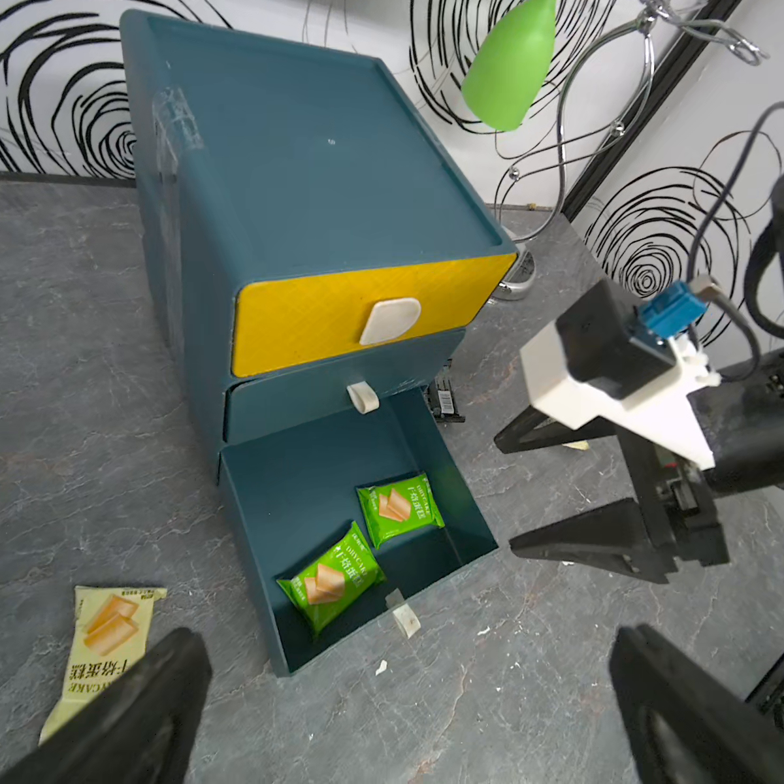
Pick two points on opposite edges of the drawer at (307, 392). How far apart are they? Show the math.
Physical span ≈ 18.2 cm
Endpoints: (225, 417), (456, 347)
Apparent span = √((456 − 225)² + (417 − 347)²) = 241 px
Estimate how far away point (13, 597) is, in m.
0.28
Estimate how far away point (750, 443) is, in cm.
19.4
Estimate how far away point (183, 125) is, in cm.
22.3
